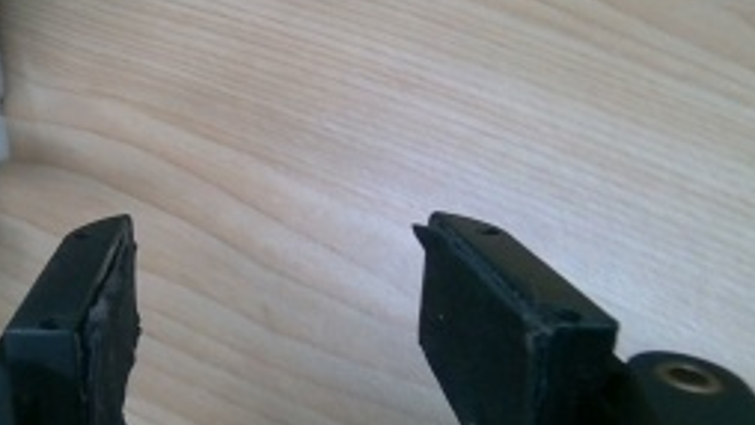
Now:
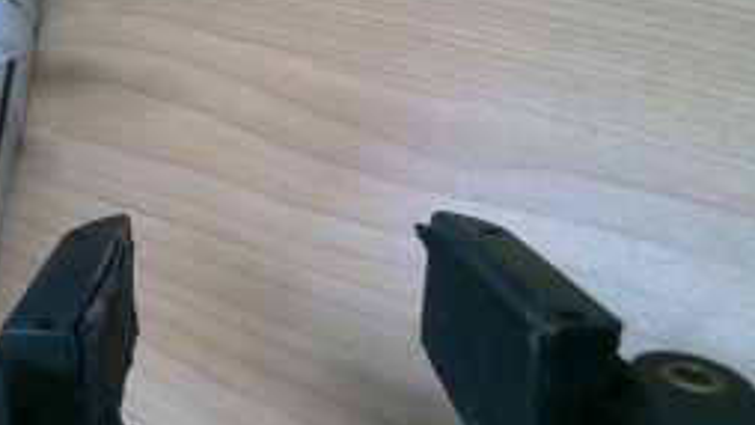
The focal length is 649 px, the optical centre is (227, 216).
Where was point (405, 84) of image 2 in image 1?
[384, 212]
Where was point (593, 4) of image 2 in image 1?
[557, 151]
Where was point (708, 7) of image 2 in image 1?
[656, 168]
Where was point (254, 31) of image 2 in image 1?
[235, 135]
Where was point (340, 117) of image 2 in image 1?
[320, 240]
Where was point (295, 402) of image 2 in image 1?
out of view
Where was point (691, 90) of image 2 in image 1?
[639, 250]
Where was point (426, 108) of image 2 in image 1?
[403, 240]
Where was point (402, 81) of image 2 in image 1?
[381, 209]
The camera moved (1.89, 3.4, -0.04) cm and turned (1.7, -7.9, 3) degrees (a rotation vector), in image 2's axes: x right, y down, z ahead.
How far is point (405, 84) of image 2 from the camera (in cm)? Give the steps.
Same point in image 1: (384, 212)
Lens distortion: small
With the camera's turn undone = (384, 212) rotated by (-1.7, 7.9, -3) degrees = (483, 221)
Shift in y = 221 − 84 = 137 px
Pixels from centre = 221 − 216 = 5 px
Depth = (focal length × move down − pixels from centre × move ahead) ÷ shift = (649 × 3.4 − 5 × (-0.04)) ÷ 137 = (2206.6 − (-0.2)) ÷ 137 = 2206.8 ÷ 137 = 16.1 cm
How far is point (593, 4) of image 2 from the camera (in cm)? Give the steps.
Same point in image 1: (557, 151)
Lens distortion: small
With the camera's turn undone = (557, 151) rotated by (-1.7, 7.9, -3) degrees = (674, 145)
Shift in y = 145 − 4 = 141 px
Pixels from centre = 145 − 216 = -71 px
Depth = (focal length × move down − pixels from centre × move ahead) ÷ shift = (649 × 3.4 − (-71) × (-0.04)) ÷ 141 = (2206.6 − 2.84) ÷ 141 = 2203.76 ÷ 141 = 15.6 cm
